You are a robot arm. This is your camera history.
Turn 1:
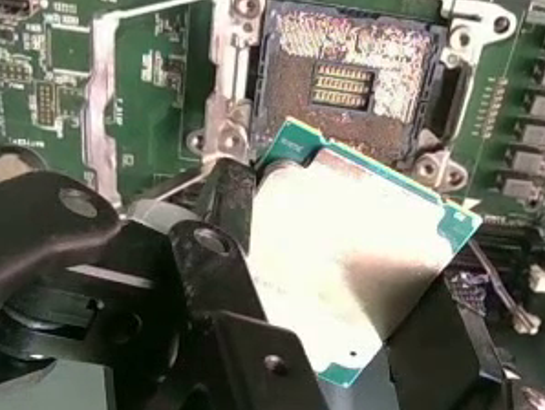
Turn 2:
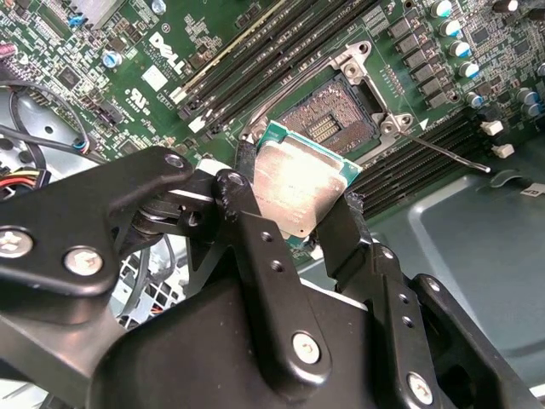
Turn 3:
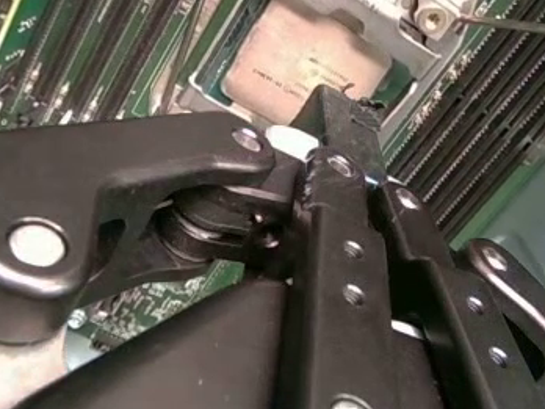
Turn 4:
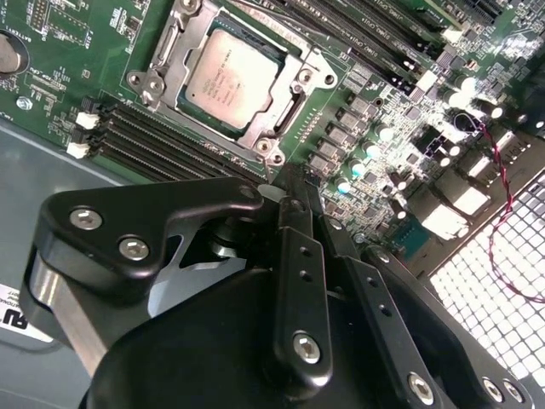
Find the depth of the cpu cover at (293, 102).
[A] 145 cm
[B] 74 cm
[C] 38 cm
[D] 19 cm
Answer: [D] 19 cm
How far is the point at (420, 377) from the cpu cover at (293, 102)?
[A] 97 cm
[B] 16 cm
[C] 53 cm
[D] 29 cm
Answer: [B] 16 cm
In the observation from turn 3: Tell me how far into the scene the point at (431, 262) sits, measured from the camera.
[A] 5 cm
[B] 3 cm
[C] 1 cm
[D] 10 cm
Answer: [D] 10 cm
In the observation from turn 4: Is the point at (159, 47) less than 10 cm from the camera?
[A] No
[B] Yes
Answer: [A] No
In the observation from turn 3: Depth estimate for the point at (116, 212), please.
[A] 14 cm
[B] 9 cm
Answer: [B] 9 cm
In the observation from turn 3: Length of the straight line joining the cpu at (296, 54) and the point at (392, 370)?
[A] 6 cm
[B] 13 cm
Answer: [B] 13 cm
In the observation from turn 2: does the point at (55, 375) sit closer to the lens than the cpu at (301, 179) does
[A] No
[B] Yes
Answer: [B] Yes
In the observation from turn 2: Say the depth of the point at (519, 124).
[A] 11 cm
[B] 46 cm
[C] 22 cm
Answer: [C] 22 cm
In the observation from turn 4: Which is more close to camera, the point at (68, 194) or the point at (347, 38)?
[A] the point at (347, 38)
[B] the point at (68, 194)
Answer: [B] the point at (68, 194)
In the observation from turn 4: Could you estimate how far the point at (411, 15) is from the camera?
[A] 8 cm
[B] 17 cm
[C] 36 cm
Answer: [B] 17 cm
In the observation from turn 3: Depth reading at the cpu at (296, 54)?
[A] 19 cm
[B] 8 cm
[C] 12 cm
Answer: [A] 19 cm
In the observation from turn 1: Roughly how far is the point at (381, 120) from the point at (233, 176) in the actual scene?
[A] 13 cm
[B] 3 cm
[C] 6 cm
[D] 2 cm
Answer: [A] 13 cm
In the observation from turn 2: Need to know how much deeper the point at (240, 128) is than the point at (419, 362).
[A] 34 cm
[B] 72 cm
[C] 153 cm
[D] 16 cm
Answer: [D] 16 cm
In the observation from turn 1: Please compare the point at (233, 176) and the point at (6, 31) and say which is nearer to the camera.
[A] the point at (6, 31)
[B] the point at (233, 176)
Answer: [B] the point at (233, 176)
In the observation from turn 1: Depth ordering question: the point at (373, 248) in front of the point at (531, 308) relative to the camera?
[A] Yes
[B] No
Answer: [A] Yes
